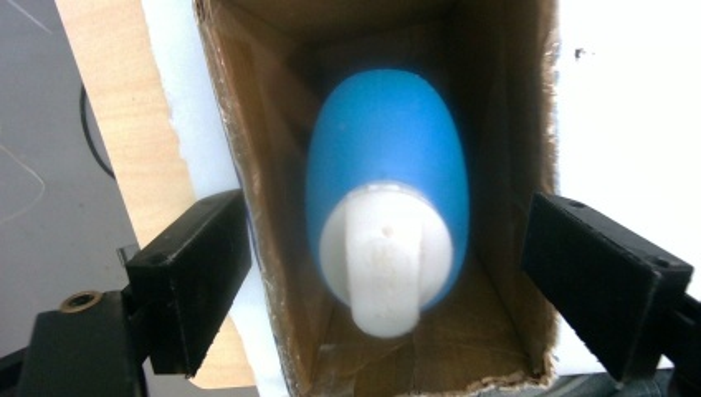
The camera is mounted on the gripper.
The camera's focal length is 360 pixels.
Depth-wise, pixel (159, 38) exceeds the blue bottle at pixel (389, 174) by 7.3 inches.
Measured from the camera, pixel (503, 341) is 5.7 inches away.
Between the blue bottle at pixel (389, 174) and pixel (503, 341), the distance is 3.8 inches.
